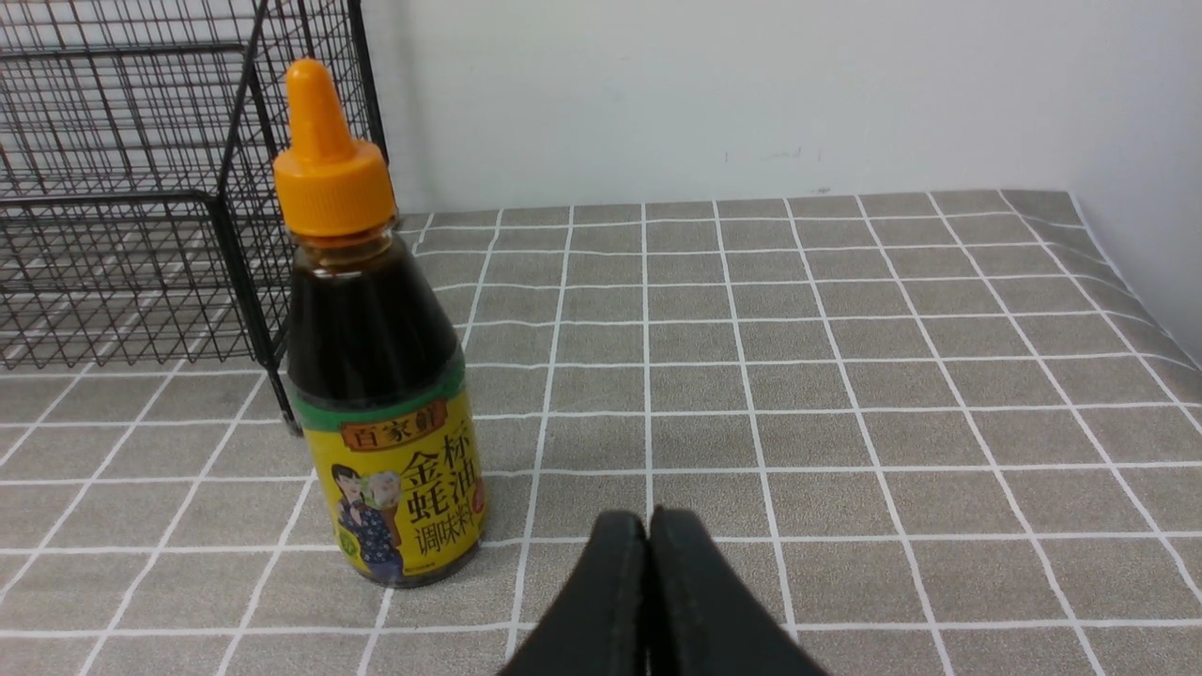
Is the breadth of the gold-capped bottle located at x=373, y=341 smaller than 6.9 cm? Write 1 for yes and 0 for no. 1
